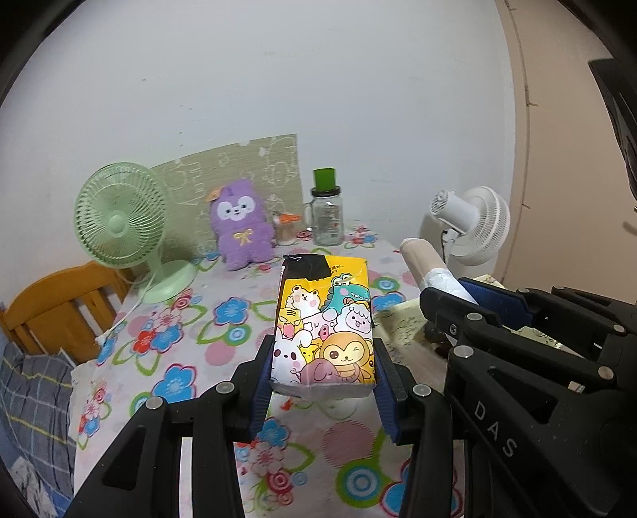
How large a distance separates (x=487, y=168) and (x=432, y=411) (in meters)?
1.178

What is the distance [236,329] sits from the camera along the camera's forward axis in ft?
1.283

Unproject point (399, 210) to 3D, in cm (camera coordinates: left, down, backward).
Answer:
(-27.5, -23.8, -80.4)

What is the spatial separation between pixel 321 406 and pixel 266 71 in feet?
2.382

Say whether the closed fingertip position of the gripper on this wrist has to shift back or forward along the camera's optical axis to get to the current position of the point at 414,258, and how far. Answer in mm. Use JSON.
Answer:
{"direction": "forward", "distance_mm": 22}

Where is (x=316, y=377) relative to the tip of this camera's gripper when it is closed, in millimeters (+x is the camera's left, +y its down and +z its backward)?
(2, 7, 33)

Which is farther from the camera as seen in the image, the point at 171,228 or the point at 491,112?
the point at 491,112

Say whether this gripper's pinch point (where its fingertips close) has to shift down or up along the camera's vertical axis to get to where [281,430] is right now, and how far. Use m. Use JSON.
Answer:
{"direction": "down", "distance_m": 0.141}

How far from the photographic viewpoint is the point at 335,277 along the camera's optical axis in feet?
0.417

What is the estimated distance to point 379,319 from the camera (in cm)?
24.6

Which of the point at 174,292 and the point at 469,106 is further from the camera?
the point at 469,106

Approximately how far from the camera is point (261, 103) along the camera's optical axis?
1.640 feet

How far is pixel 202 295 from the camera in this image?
48.3 centimetres

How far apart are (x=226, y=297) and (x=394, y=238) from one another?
625 mm

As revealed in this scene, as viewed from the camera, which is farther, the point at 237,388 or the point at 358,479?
the point at 358,479

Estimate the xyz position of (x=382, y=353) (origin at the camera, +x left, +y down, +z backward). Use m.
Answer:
(-0.027, 0.032, -0.101)

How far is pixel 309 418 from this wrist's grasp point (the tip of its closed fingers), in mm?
179

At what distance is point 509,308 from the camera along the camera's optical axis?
99mm

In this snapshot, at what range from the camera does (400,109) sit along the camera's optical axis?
2.010 ft

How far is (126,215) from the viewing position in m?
0.331

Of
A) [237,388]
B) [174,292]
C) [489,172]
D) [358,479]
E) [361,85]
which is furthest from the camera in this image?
[489,172]

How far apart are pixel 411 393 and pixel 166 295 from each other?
0.561 meters

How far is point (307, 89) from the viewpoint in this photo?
1.685ft

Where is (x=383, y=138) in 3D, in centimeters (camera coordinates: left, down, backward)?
(-19.3, -43.3, -65.2)

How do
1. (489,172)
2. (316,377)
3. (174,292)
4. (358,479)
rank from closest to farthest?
(316,377), (358,479), (174,292), (489,172)

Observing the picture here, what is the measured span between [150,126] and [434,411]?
72.8 cm

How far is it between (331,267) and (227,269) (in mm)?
484
